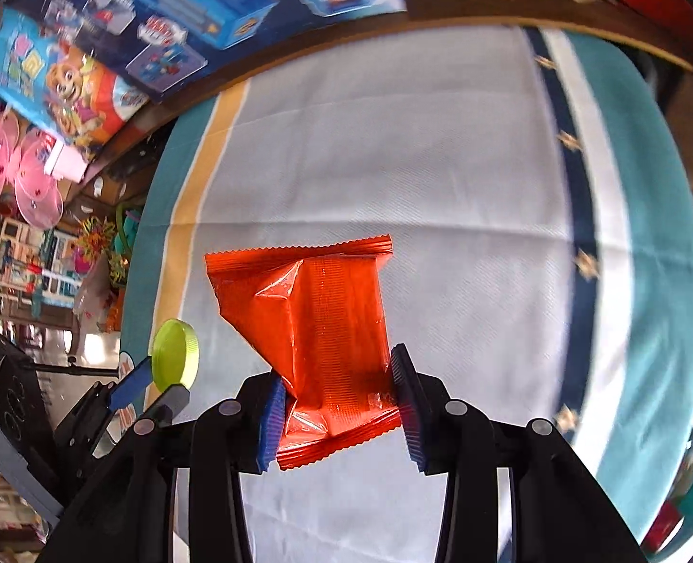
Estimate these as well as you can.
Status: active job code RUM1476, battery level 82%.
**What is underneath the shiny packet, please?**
A grey cloth with coloured stripes

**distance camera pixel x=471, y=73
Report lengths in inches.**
7.1 inches

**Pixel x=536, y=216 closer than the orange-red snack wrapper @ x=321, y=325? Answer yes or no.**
no

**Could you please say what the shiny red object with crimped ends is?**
A sealed packet

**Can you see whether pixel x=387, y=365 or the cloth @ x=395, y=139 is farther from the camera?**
the cloth @ x=395, y=139

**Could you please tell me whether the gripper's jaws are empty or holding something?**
The gripper's jaws are holding something.

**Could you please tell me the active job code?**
The active job code is RUM1476.

